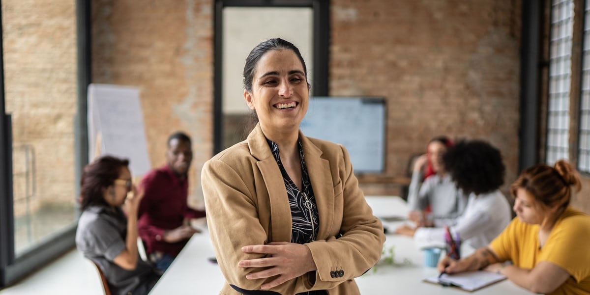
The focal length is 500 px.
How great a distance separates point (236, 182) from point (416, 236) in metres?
2.04

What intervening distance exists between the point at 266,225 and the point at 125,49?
5335mm

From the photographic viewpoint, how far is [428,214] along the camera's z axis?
3963 millimetres

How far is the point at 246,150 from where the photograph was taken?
1372 mm

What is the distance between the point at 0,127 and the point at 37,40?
1173 mm

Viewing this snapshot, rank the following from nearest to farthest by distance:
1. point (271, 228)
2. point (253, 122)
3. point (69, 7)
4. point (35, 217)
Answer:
point (271, 228) < point (253, 122) < point (35, 217) < point (69, 7)

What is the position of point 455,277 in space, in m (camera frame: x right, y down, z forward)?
(0.72, 0.58, 2.23)

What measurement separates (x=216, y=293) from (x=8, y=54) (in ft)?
9.15

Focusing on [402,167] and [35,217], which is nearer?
[35,217]

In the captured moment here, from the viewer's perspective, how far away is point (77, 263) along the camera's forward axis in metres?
4.38

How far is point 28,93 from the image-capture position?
13.8 ft

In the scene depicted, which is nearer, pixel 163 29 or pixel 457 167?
pixel 457 167

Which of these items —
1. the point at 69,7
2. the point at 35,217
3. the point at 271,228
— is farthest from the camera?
the point at 69,7

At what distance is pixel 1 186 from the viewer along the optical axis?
3.47 metres

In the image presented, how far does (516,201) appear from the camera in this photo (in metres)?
2.29

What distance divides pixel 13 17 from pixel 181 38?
7.86 feet

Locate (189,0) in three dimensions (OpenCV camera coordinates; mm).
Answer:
(-1289, -1795, 6047)

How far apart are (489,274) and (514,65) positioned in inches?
183

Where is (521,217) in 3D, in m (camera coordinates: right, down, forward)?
(1.02, 0.32, 2.24)

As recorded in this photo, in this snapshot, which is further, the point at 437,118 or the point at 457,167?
the point at 437,118

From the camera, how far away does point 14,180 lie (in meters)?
3.94

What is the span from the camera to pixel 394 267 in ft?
7.98

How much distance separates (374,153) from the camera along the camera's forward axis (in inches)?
229
